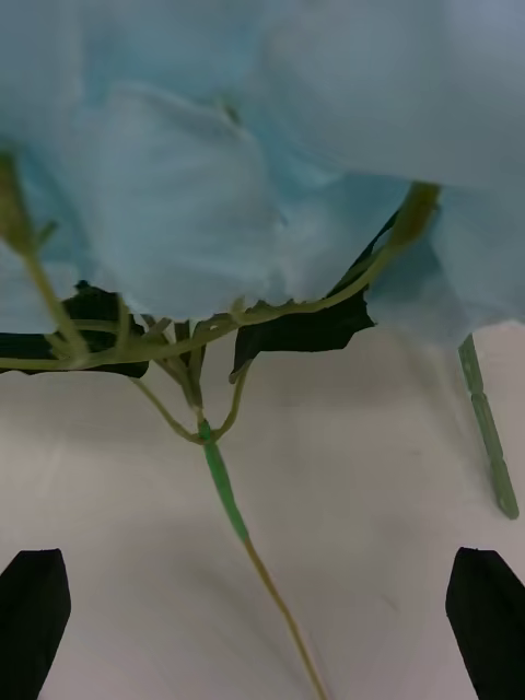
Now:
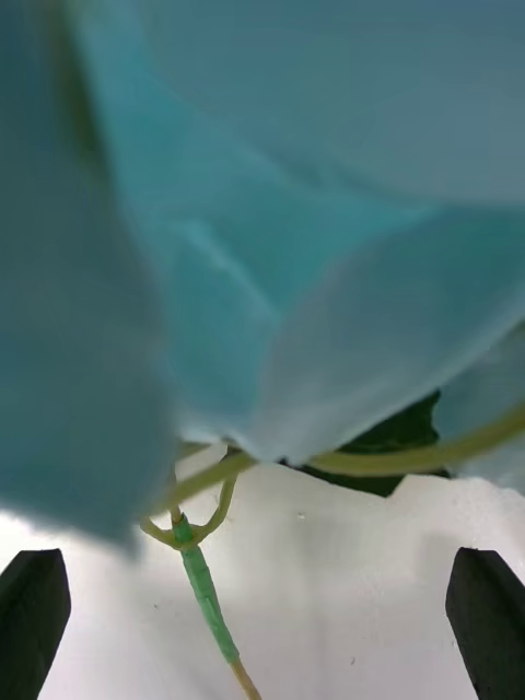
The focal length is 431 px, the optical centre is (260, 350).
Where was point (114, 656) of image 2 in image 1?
[139, 575]
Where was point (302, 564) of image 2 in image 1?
[289, 480]
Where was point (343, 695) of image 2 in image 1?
[328, 583]
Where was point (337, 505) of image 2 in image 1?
[313, 429]
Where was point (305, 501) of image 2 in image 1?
[288, 428]
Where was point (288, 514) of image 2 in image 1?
[275, 440]
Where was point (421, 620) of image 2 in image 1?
[384, 515]
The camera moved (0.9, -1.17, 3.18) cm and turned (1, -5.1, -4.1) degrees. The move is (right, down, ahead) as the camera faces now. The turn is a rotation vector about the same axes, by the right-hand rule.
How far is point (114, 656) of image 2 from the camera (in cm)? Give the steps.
In image 1: (139, 575)
Lens distortion: too large to triangulate
Depth ≈ 14.1 cm
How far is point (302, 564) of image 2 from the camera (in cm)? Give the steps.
In image 1: (289, 480)
Lens distortion: small
With the camera's turn undone = (289, 480) rotated by (-1, 5.1, 4.1) degrees = (318, 493)
Shift in y = 493 − 564 = -71 px
Pixels from centre = 493 − 350 = 143 px
Depth = (focal length × move down − pixels from centre × move ahead) ÷ shift = (431 × (-1.17) − 143 × 3.18) ÷ (-71) = (-504.27 − 454.74) ÷ (-71) = -959.01 ÷ (-71) = 13.5 cm
